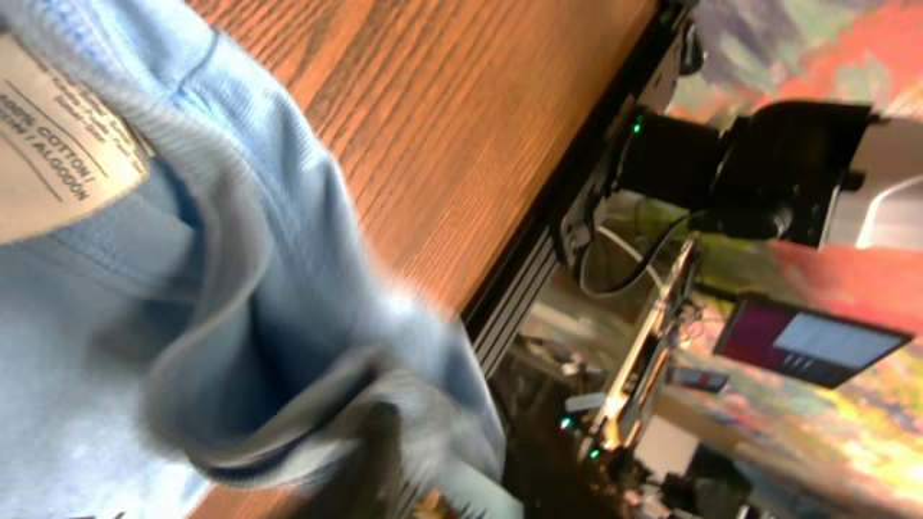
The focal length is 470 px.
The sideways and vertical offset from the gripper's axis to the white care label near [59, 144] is 3.5 in left and 2.0 in up.
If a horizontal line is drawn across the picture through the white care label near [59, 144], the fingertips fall below it.
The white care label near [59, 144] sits 4.2 in from the gripper's fingertips.
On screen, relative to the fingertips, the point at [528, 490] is lower.
